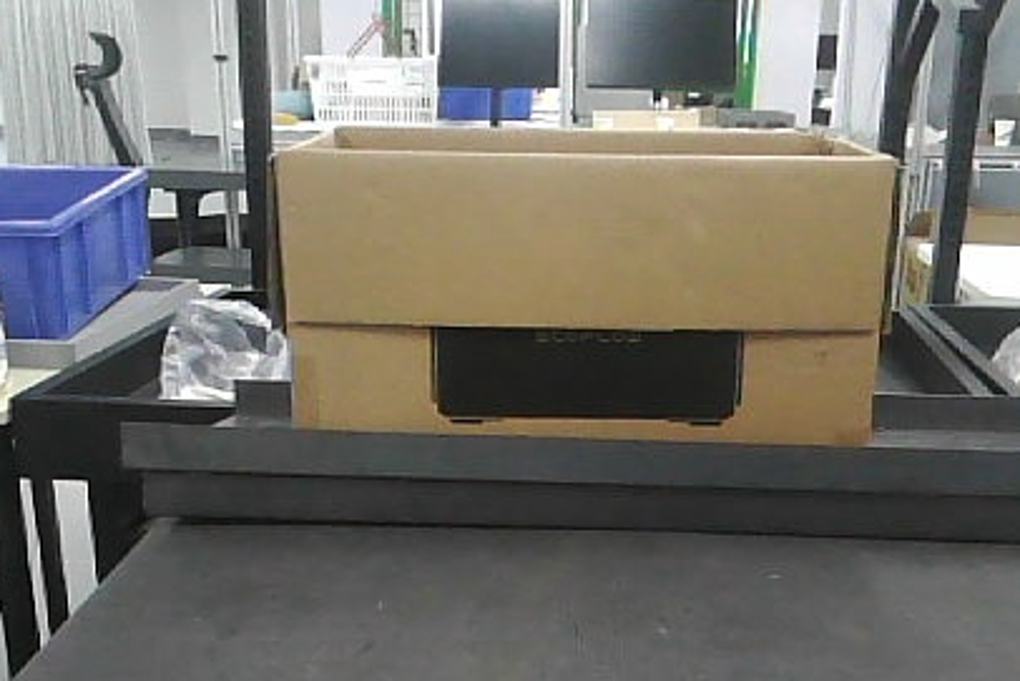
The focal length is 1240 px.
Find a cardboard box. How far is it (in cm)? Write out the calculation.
Location: (586, 242)
Endpoints: (284, 274), (882, 290)
Apparent size = sqrt((882 - 284)**2 + (290 - 274)**2) = 598 px
True size ~ 45.0 cm
Depth = focal length * true size / apparent size = 1240 * 45.0 / 598 = 93.3 cm
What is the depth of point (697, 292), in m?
0.951
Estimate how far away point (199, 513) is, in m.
1.002
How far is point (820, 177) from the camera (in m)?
0.925
